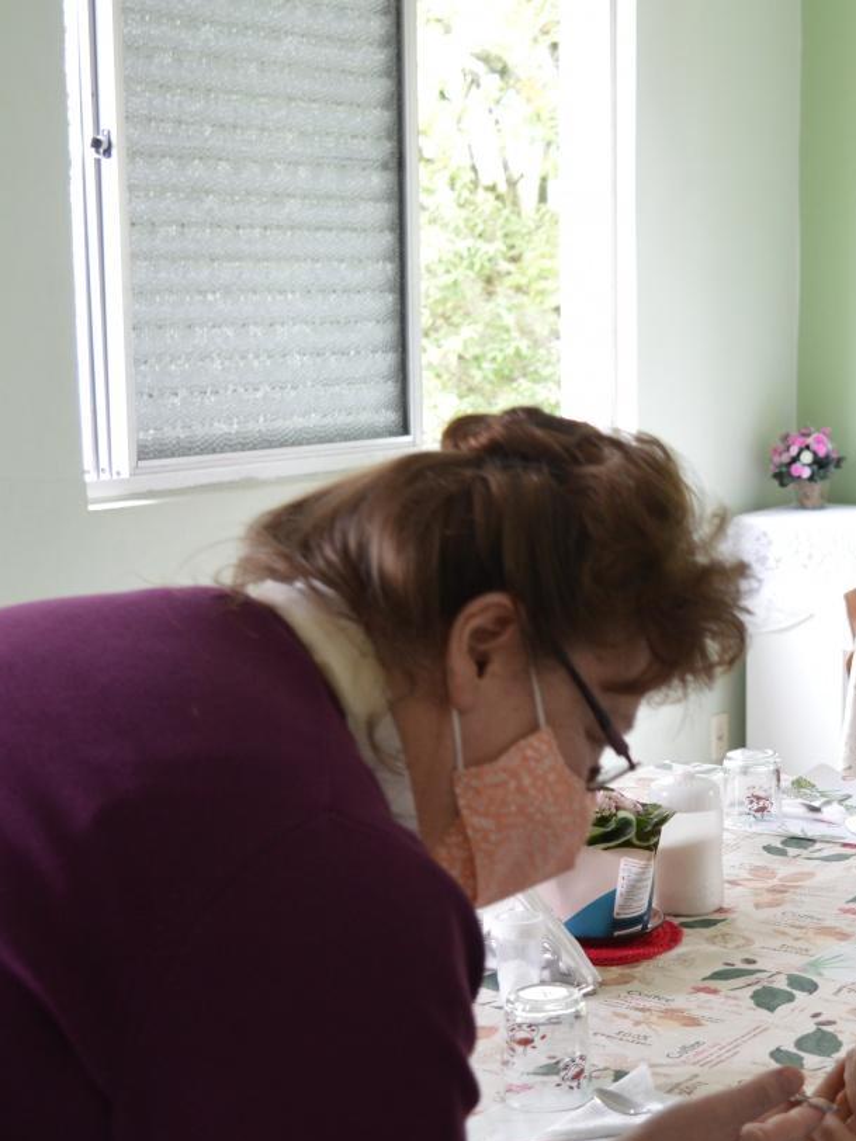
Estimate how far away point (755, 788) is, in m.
2.912
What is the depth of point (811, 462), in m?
6.559
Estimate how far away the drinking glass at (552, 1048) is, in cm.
185.6
